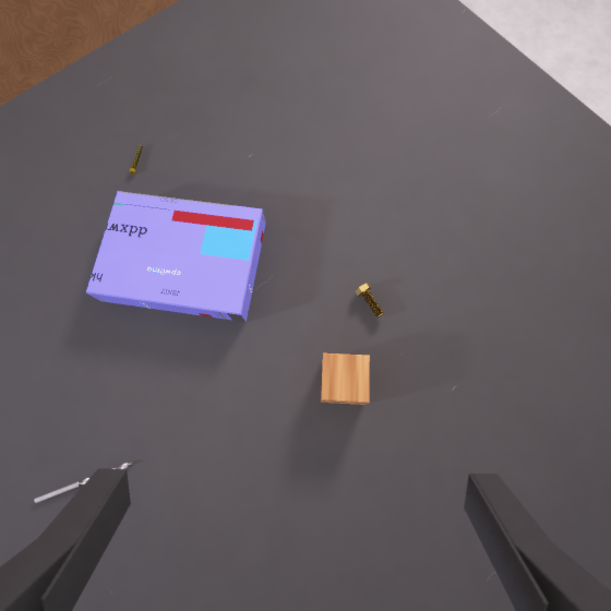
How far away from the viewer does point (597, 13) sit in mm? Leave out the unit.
1519

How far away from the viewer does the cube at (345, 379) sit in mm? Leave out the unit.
231

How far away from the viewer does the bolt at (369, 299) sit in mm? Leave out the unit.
263

